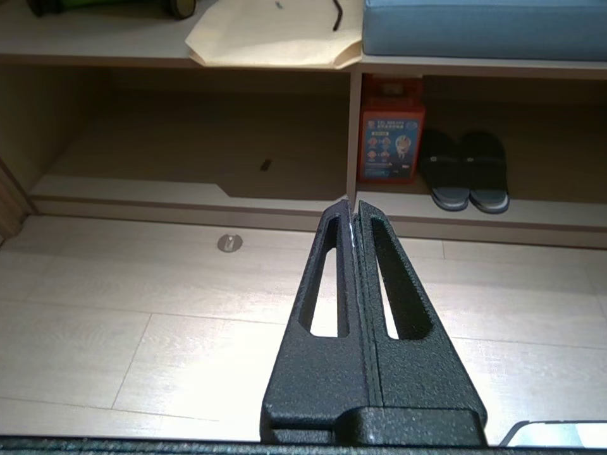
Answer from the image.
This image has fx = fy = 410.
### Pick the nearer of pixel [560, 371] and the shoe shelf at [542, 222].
Pretty sure it's pixel [560, 371].

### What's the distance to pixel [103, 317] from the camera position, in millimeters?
Looks like 859 millimeters.

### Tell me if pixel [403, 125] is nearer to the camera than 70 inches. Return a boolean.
True

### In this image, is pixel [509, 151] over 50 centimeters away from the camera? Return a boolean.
True

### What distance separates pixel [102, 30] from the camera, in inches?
Looks like 31.3 inches.

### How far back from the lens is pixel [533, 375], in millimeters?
Its depth is about 735 millimeters.

